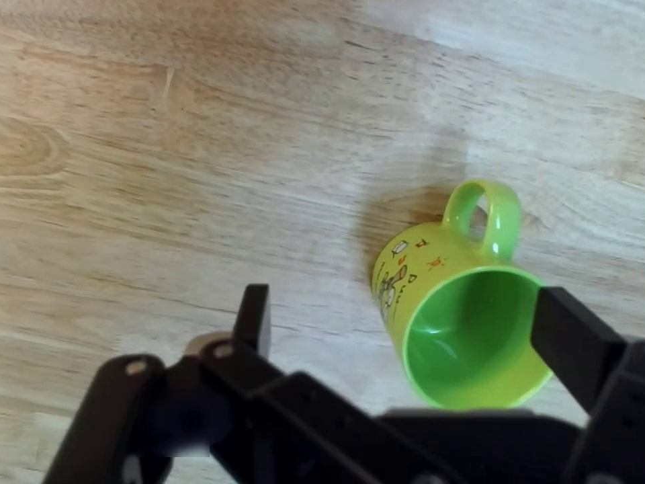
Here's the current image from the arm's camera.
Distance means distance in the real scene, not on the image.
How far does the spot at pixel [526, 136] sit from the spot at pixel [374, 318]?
They're about 6.1 inches apart.
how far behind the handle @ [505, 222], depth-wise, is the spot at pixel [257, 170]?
Just about 2.4 inches.
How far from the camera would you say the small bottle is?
No small bottle in view, so I can't say.
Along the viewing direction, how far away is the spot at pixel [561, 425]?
It's 3.7 inches away.
